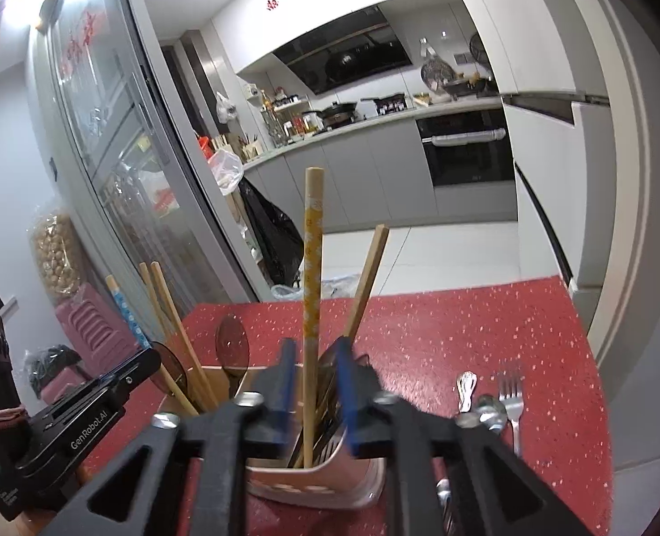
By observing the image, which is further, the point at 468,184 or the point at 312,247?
the point at 468,184

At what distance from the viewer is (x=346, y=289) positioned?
1117mm

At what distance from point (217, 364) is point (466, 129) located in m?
1.657

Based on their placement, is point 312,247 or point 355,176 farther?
point 355,176

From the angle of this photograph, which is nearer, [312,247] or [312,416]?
[312,247]

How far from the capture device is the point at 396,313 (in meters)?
0.390

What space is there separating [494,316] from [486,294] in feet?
0.155

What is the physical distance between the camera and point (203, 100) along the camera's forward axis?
192.9cm

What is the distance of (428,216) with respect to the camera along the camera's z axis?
176.3cm

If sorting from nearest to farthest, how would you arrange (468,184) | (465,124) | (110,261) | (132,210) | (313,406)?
(313,406), (132,210), (110,261), (465,124), (468,184)

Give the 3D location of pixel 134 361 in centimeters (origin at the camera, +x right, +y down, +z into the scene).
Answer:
(-14.3, 6.8, 15.6)

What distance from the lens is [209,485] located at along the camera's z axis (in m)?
0.040

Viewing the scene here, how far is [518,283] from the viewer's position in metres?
0.340

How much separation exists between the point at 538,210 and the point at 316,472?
785 mm

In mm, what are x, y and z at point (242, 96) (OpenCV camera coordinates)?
(-728, -1487, 1952)

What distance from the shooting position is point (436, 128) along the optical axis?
1402mm

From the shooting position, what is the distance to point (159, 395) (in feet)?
1.245

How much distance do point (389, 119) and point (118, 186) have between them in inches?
58.35

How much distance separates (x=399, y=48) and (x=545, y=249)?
1845mm

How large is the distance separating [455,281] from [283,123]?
1922 mm

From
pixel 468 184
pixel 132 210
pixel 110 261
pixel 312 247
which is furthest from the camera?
pixel 468 184

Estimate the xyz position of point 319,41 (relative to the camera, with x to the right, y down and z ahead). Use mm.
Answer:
(-45, -1677, 1518)

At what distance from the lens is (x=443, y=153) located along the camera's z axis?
1469 mm
